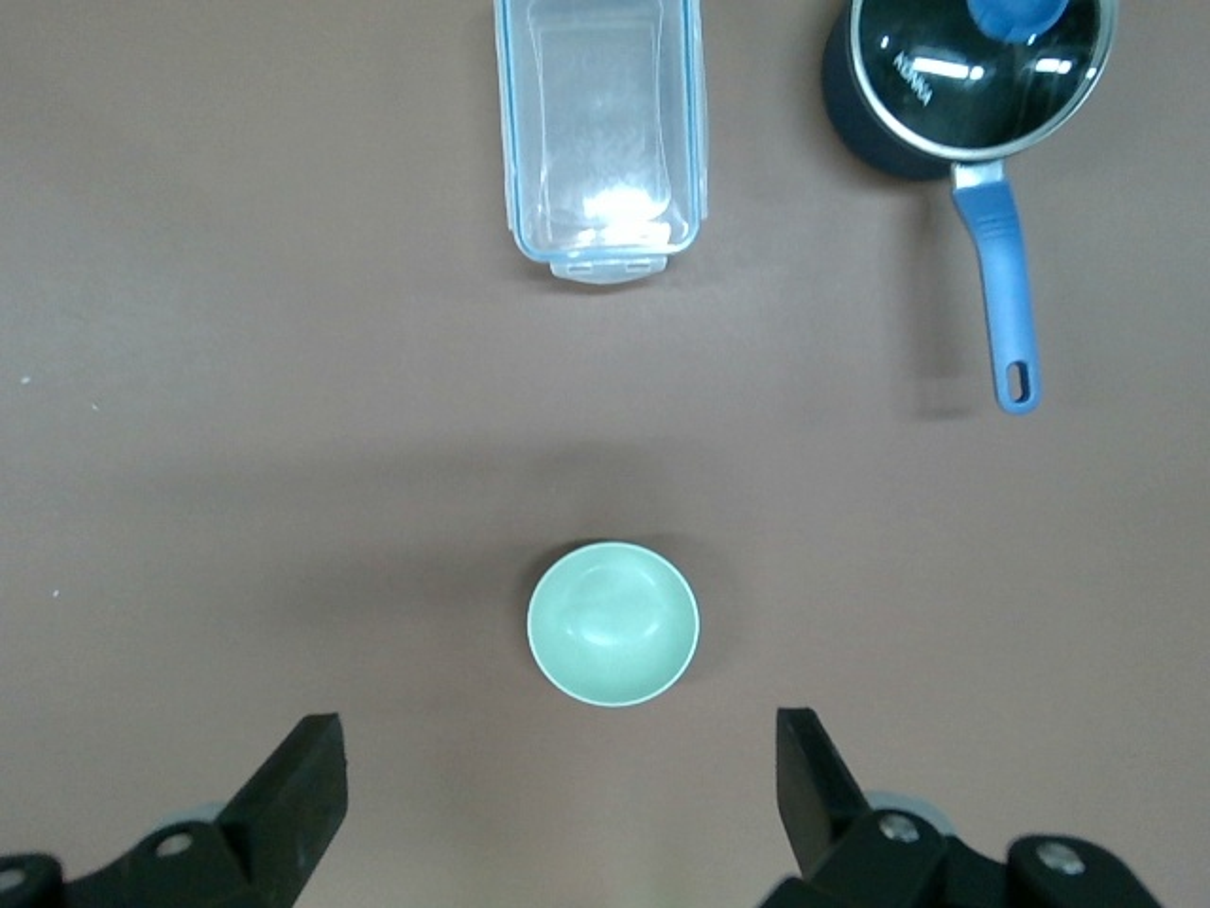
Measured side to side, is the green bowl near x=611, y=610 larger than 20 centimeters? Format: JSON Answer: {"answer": false}
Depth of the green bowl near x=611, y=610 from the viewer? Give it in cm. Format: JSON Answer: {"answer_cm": 61.3}
